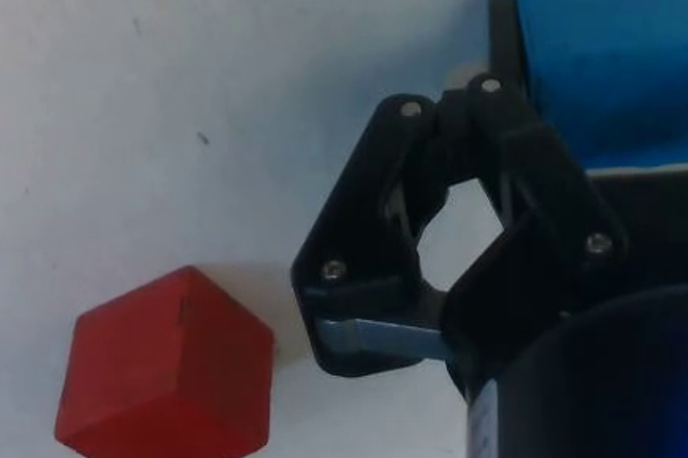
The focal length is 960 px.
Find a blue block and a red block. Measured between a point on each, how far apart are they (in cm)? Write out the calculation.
Blue block: at (625, 22), depth: about 22.4 cm
Red block: at (167, 393), depth: about 29.7 cm
Offset across the image: about 16.6 cm
Depth offset = 29.7 - 22.4 = 7.3 cm
Total distance = sqrt(offset across the image^2 + depth offset^2) = sqrt(16.6^2 + 7.3^2) = 18.1 cm
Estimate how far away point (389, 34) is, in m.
0.273
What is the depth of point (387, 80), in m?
0.285
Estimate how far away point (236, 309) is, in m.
0.345
